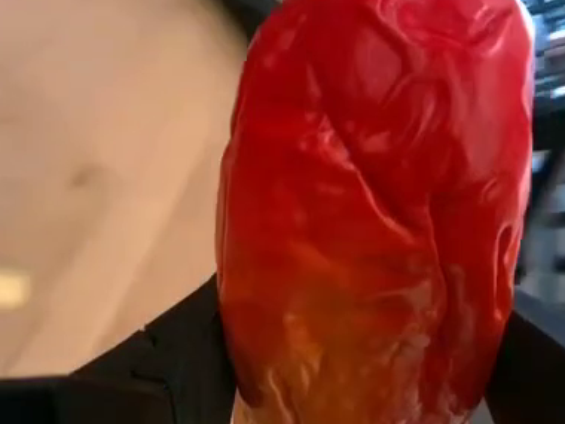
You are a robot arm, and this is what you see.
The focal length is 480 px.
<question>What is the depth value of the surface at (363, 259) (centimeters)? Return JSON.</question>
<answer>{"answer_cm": 7.2}</answer>
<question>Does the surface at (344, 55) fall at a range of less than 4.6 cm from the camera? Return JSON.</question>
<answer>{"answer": false}</answer>
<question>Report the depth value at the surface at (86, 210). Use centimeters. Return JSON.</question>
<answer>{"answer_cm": 33.7}</answer>
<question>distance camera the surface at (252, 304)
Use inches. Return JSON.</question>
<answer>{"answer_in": 3.1}</answer>
